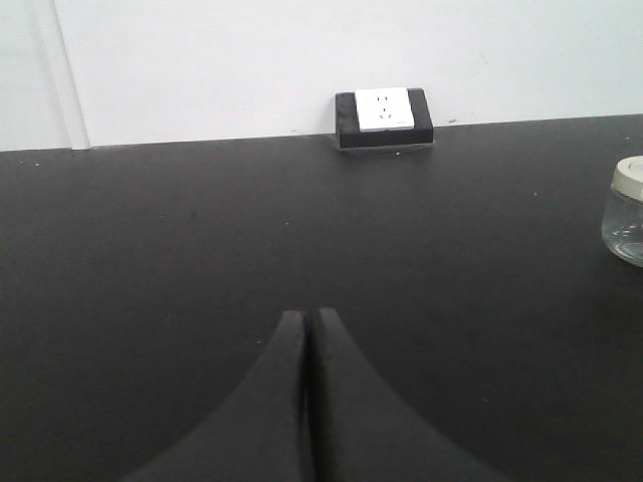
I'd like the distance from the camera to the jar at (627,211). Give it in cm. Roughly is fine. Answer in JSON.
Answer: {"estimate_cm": 42}
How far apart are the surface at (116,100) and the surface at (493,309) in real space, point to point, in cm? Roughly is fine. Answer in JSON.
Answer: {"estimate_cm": 68}
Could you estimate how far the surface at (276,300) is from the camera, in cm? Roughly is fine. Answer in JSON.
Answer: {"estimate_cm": 41}
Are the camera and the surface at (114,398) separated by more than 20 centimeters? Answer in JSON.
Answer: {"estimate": true}
